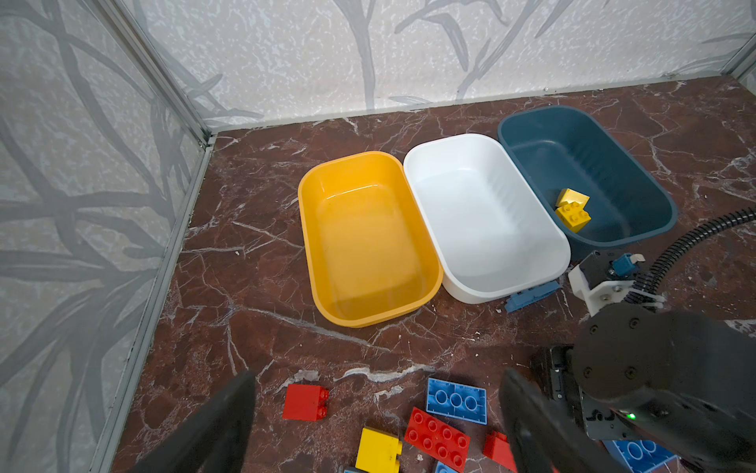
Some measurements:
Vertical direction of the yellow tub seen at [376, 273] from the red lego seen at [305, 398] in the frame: up
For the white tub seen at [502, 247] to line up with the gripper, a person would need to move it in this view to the left.
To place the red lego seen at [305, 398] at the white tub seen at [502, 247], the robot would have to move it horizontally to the right in the image.
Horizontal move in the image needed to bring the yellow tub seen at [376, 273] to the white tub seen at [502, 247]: right.
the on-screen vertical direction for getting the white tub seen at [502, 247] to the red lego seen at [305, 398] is down
